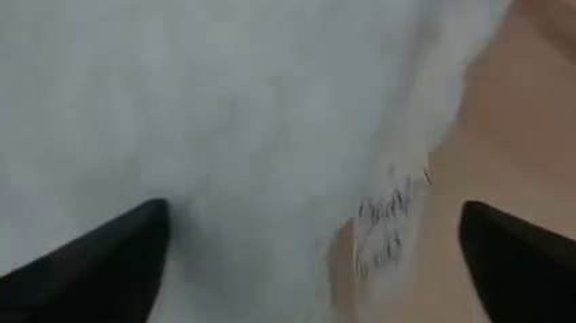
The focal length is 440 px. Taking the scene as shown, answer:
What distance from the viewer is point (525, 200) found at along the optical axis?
0.15 metres

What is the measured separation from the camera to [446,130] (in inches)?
5.99

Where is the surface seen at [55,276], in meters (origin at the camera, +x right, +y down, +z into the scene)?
(-0.035, 0.017, 0.065)

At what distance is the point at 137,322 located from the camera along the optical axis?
0.09m

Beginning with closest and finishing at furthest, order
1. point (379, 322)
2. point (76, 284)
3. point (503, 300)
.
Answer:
1. point (76, 284)
2. point (503, 300)
3. point (379, 322)

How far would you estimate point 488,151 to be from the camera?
15.3cm

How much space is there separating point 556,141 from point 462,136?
2.9 cm

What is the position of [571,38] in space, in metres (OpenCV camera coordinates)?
(0.089, -0.039, 0.138)

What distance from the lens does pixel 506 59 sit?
5.69 inches

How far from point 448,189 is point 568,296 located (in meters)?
0.09

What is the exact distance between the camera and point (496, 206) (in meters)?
0.16

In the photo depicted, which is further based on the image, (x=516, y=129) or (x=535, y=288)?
(x=516, y=129)

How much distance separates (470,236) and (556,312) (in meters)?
0.03

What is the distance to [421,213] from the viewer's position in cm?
16.4

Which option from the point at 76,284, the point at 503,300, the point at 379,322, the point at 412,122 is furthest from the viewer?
the point at 379,322

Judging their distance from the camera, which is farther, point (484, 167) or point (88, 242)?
point (484, 167)

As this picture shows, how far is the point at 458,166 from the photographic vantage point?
156mm

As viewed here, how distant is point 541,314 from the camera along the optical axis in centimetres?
8.1

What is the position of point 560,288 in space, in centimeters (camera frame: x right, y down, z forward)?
(4.6, 2.1, 7.6)

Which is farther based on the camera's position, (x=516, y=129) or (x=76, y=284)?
(x=516, y=129)

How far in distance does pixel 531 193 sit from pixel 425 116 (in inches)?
1.85

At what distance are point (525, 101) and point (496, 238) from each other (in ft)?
0.24
